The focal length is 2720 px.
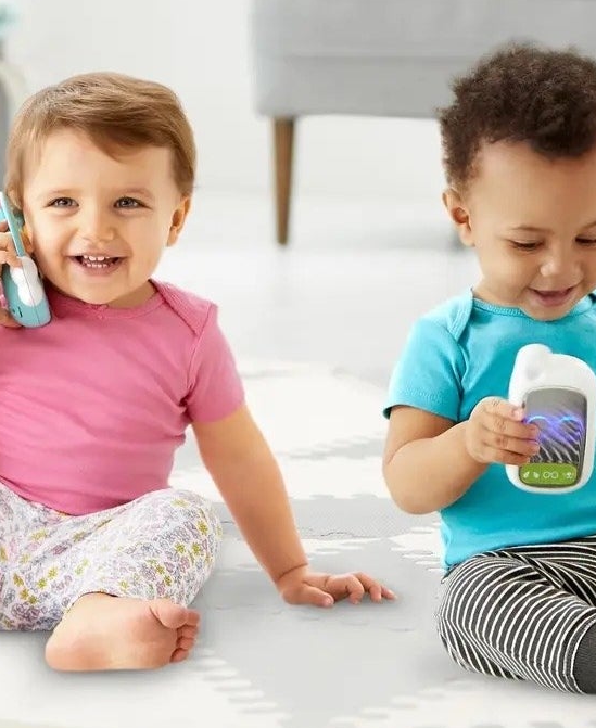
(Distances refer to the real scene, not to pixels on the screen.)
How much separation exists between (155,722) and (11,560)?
0.33 m

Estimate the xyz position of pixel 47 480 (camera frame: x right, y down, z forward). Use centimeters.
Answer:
(-17, 8, 189)

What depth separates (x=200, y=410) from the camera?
6.39 feet

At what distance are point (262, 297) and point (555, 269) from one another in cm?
240

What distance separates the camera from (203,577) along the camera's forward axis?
1848mm

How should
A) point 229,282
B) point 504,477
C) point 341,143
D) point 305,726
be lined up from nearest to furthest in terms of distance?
point 305,726
point 504,477
point 229,282
point 341,143

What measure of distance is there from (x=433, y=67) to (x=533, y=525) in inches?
113

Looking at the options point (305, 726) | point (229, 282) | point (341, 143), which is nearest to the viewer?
point (305, 726)

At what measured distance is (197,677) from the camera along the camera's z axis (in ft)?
5.37

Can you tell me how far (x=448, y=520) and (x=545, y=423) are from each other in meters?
0.18

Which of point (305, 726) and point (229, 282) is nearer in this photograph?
point (305, 726)

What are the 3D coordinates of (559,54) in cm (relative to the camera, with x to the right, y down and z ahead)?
(17, -20, 174)

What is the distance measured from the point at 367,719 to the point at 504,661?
0.13m

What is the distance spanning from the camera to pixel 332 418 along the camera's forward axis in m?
2.84

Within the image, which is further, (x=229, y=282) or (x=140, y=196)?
(x=229, y=282)

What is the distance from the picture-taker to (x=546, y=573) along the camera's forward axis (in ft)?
5.59

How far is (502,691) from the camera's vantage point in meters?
1.60

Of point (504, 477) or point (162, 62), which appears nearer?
point (504, 477)

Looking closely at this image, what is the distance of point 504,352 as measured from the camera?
178 centimetres

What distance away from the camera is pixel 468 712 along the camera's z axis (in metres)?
1.55

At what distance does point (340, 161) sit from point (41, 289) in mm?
4592

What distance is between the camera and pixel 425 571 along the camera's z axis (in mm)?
2014

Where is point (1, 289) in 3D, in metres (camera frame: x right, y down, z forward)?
(-0.21, -0.05, 1.89)
